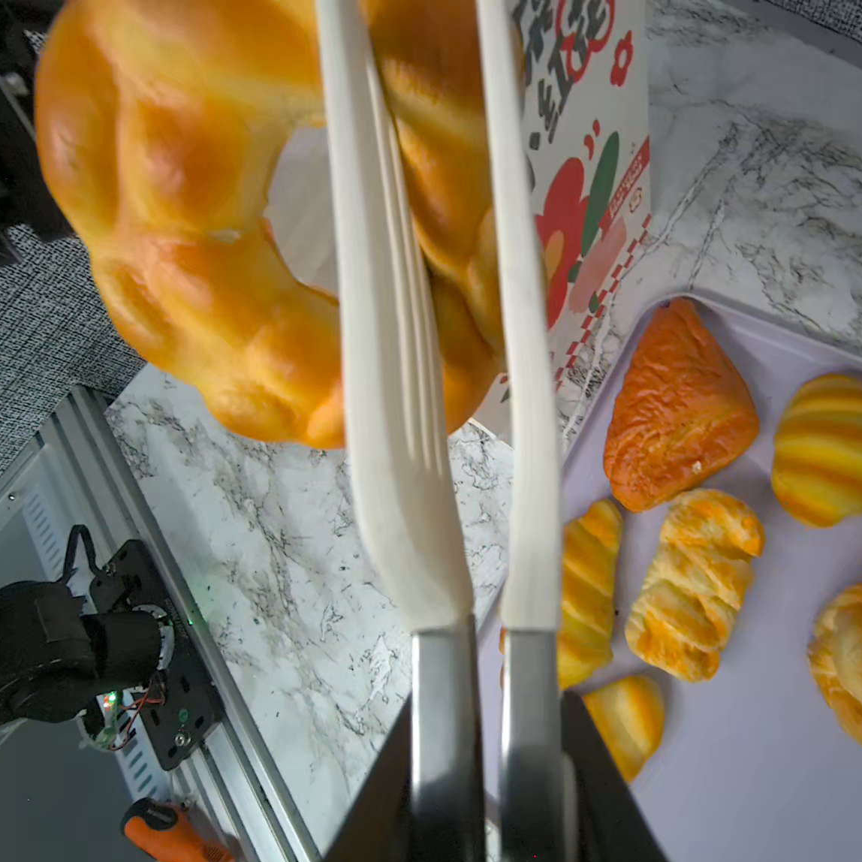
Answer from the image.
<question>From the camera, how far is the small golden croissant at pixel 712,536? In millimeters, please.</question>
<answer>about 312 mm</answer>
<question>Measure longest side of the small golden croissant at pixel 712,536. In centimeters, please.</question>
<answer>about 10.7 cm</answer>
